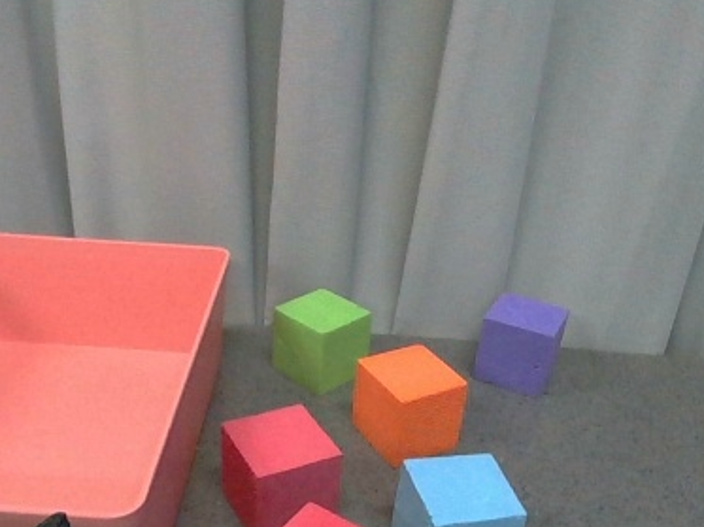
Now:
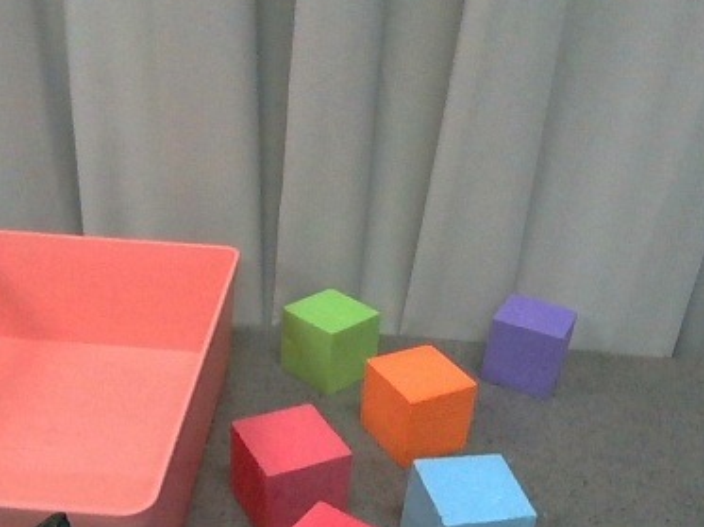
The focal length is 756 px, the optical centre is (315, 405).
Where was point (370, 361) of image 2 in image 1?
[362, 361]
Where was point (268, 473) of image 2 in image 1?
[259, 474]
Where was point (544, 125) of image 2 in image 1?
[534, 124]
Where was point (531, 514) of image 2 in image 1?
[521, 513]
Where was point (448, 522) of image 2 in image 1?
[438, 522]
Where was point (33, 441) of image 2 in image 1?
[24, 443]
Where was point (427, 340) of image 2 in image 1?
[419, 340]
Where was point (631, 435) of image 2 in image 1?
[623, 433]
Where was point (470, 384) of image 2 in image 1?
[462, 383]
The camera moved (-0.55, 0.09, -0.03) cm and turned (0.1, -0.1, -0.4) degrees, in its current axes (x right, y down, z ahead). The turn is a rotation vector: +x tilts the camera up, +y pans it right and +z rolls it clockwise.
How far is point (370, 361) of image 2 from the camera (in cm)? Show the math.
Match in image 1: (362, 361)
Lens distortion: small
With the camera's turn undone = (362, 361) rotated by (-0.1, 0.1, 0.4) degrees = (364, 363)
Parallax in x = 364 - 370 = -6 px, too small to triangulate
Depth by eye: about 57.2 cm
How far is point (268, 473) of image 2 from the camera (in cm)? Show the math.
Match in image 1: (259, 474)
Lens distortion: small
With the camera's turn undone = (259, 474) rotated by (-0.1, 0.1, 0.4) degrees = (260, 475)
Parallax in x = 260 - 268 = -8 px, too small to triangulate
Depth by eye: about 45.6 cm
